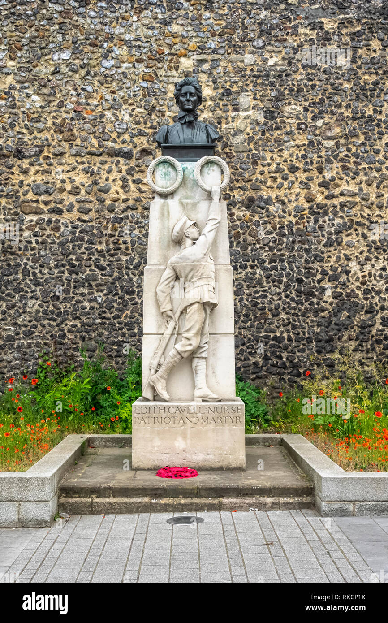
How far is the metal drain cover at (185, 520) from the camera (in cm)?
513.3
